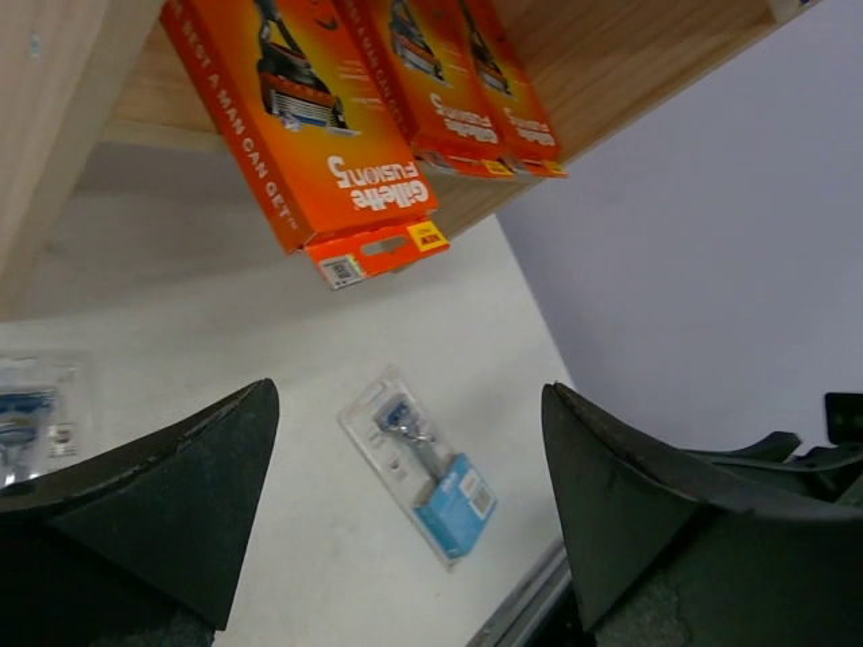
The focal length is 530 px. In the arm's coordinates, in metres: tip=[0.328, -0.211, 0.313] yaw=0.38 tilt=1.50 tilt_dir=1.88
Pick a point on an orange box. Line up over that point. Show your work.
Orange box: pixel (279, 77)
Where the gripper would land: (98, 540)
Gap right in the picture ≈ -0.043 m, ignoring height (the point only appears right of the landing spot because of the viewpoint)
Gap up in the picture ≈ 0.167 m
Picture right, in the arm's axes = (cos(yaw), sin(yaw)) = (cos(0.38), sin(0.38)) = (0.929, 0.371)
Picture up, in the arm's axes = (-sin(yaw), cos(yaw)) = (-0.371, 0.929)
Move = gap right × picture right + gap up × picture up = -0.043 × (0.929, 0.371) + 0.167 × (-0.371, 0.929) = (-0.102, 0.139) m
Goal = tip + move = (0.328, -0.211) + (-0.102, 0.139) = (0.226, -0.072) m
Distance to move = √((-0.102)² + 0.139²) = 0.172 m
Already lined up (within 0.02 m)? 0.172 ≥ 0.02, so no
